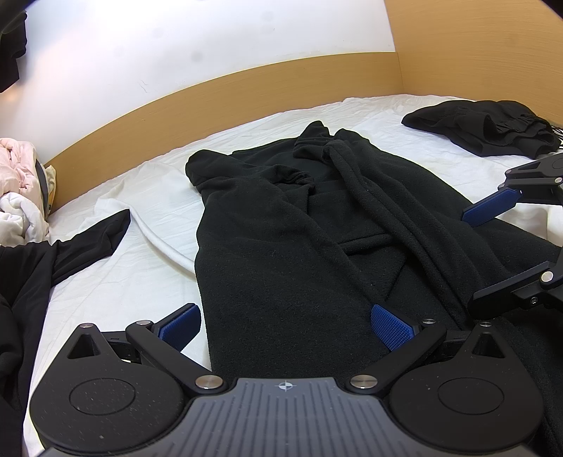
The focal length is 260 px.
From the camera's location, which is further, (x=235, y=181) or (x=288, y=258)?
(x=235, y=181)

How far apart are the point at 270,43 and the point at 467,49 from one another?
2.365 ft

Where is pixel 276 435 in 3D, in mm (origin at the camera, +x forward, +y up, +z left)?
(40, -38, 2)

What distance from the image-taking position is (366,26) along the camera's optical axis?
2.667 feet

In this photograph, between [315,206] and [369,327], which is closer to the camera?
[369,327]

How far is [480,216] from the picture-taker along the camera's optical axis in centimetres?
16.6

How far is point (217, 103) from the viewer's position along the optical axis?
858 mm

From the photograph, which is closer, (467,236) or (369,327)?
(369,327)

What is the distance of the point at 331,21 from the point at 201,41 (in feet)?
1.704

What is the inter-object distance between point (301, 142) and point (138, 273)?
0.348 m

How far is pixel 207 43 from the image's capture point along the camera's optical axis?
0.740 metres

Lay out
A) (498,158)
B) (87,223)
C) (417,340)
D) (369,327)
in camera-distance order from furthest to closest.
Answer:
(87,223) > (498,158) > (369,327) > (417,340)

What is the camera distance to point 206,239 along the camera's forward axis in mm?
226

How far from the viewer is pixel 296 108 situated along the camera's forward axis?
934 mm

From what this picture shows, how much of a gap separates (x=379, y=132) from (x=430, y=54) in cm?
68.0

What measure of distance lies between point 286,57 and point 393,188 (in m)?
0.911

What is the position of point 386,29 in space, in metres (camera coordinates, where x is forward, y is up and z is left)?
(0.828, 0.936, -0.432)

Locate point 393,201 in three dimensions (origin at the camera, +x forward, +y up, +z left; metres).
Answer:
(0.199, 0.030, -0.083)

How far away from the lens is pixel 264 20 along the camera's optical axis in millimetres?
736

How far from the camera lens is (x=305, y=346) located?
0.409 ft

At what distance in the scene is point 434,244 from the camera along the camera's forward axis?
0.505ft

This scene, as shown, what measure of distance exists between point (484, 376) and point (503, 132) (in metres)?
0.424

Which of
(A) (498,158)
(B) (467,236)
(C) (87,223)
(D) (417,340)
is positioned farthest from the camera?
(C) (87,223)
